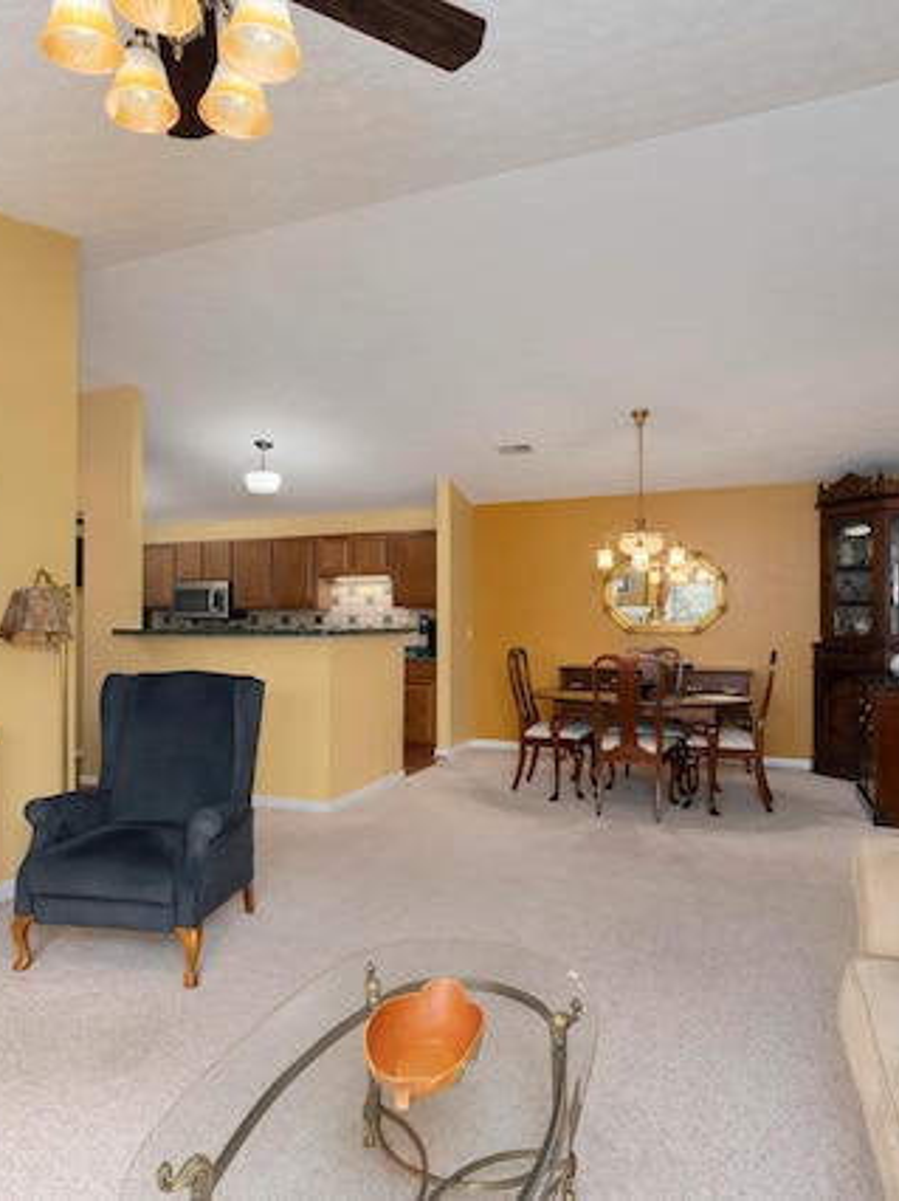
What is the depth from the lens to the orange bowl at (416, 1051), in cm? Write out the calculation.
Edge pixels: (368, 1068), (482, 1009)
True size across the line of sight ≈ 24.6 cm
Size in the image = sqrt((482 - 368)^2 + (1068 - 1009)^2) = 128 px
Focal length ≈ 790 px
Distance = focal length * true size / size in the image = 790 * 24.6 / 128 = 151.8 cm
